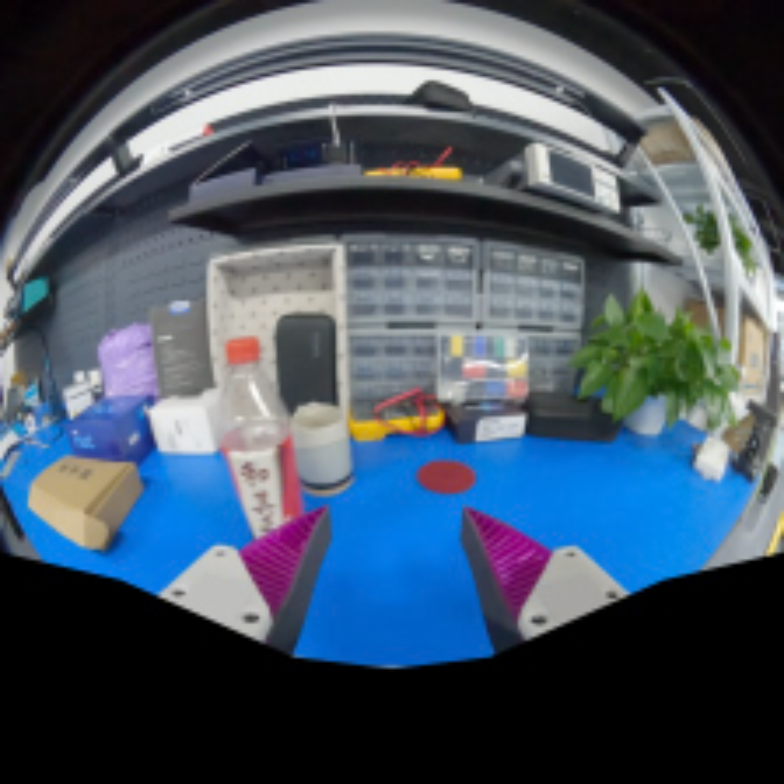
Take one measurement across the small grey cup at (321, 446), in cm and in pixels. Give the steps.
True size ≈ 12.5 cm
Endpoints: (316, 402), (327, 489)
Apparent size = √((327 − 316)² + (489 − 402)²) = 88 px
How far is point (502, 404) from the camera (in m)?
0.578
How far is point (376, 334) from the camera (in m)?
0.601
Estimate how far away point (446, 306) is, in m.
0.591
